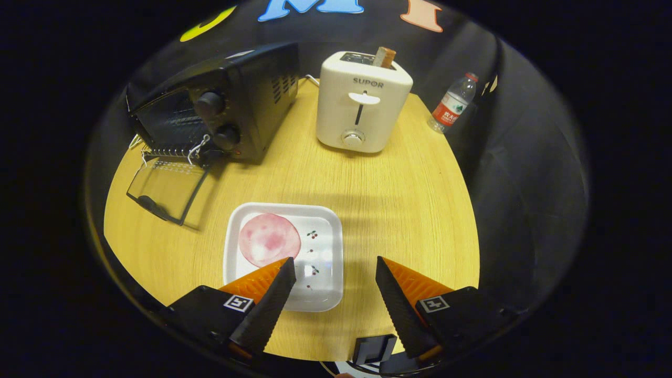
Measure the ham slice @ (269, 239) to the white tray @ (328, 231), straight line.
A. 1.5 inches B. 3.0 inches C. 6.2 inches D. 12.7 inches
B

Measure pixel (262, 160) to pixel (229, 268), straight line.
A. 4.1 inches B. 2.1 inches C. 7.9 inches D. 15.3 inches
C

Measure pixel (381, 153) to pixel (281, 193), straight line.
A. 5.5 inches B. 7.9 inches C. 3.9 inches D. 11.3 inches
B

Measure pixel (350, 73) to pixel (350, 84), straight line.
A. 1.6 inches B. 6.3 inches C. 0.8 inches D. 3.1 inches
C

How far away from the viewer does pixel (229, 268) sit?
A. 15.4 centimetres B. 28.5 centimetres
A

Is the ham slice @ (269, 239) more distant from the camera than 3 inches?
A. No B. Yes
B

